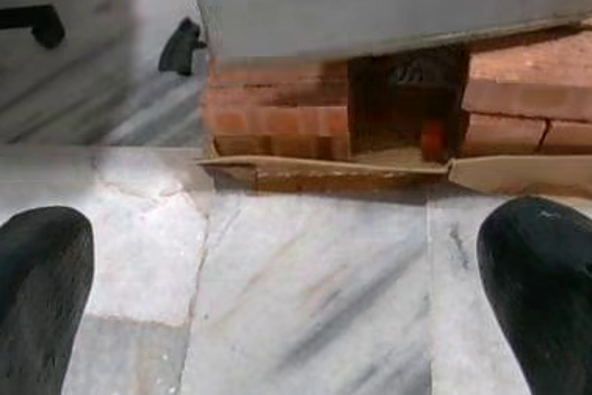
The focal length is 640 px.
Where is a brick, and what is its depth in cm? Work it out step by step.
Pixel: (492, 135)
Edges: (464, 135), (542, 135)
Apparent size = 542 - 464 = 78 px
Actual size: about 9.1 cm
Distance from the camera = focal length * actual size / apparent size = 640 * 9.1 / 78 = 74.7 cm
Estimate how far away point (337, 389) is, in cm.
76.3
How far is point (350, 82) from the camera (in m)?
0.845
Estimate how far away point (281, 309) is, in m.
0.821
